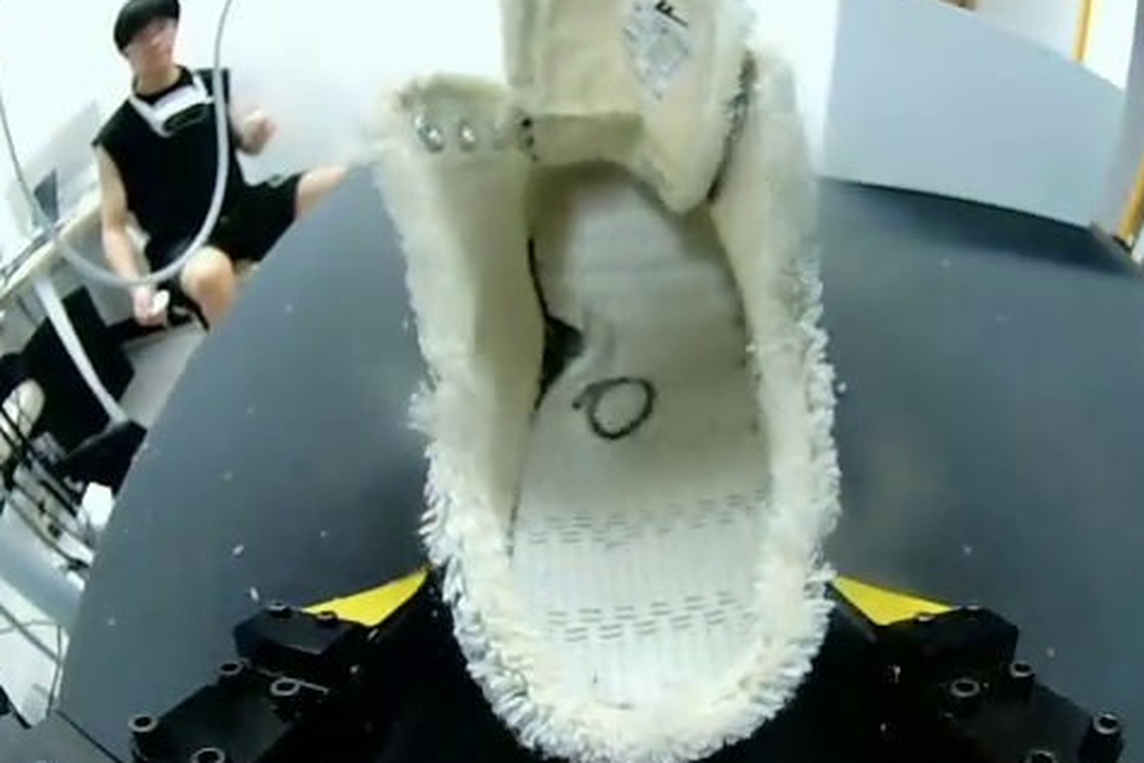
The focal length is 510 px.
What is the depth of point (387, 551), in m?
0.124
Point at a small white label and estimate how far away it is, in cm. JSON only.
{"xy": [660, 37], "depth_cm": 11.8}
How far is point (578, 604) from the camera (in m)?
0.102
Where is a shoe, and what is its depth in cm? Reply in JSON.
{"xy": [703, 472], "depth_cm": 12.5}
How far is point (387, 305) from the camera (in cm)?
20.4
